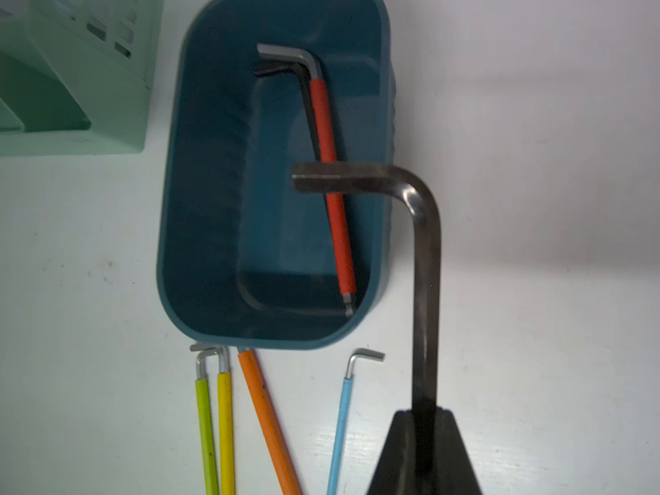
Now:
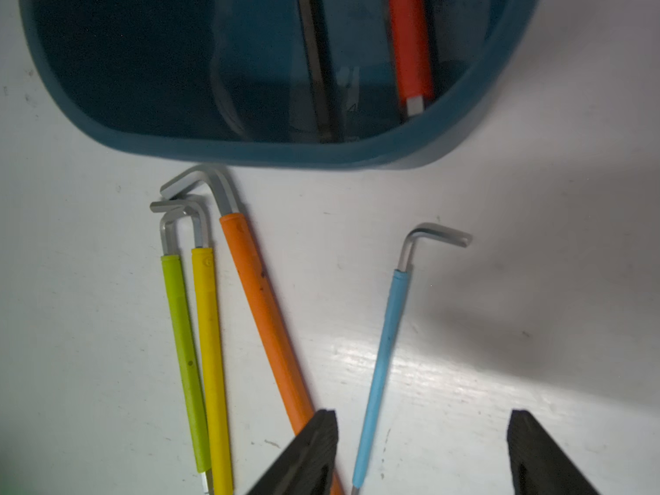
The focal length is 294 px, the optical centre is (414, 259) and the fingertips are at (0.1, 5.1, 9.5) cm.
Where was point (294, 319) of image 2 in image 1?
[283, 415]
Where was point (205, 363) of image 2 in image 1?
[222, 452]
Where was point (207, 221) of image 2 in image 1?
[227, 355]
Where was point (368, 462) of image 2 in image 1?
out of view
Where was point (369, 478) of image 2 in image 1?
out of view
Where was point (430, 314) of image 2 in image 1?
[367, 403]
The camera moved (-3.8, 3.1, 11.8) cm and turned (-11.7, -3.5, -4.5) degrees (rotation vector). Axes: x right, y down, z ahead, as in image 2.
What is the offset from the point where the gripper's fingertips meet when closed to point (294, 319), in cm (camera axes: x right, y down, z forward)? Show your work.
Same point in image 1: (283, 415)
Lens distortion: small, but non-square pixels can throw off triangulation
Depth by eye ≈ 16.0 cm
Right of the camera ≈ -6.5 cm
Down from the camera ≈ 3.0 cm
Offset = (right, down, depth) - fingertips = (-6.5, 3.0, 16.0) - (0.1, 5.1, 9.5) = (-6.6, -2.1, 6.5) cm
If I closed now, would that point be between the fingertips? no
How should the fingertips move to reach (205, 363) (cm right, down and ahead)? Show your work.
Same point in image 1: (222, 452)
Lens distortion: small
Without the rotation = (222, 452) rotated by (11.7, 3.5, 4.5) degrees = (253, 358)
Disparity in x = 253 - 205 = 48 px
Pixels from centre = 253 - 414 = -161 px
Depth = (focal length · move right - pixels from centre · move ahead) / disparity = (294 · (-3.8) - (-161) · 11.8) / 48 = (-1117.2 - (-1899.8)) / 48 = 782.6 / 48 = 16.3 cm
Right of the camera ≈ -11.6 cm
Down from the camera ≈ 5.4 cm
Offset = (right, down, depth) - fingertips = (-11.6, 5.4, 16.3) - (0.1, 5.1, 9.5) = (-11.7, 0.3, 6.8) cm
If I closed now, would that point be between the fingertips? no
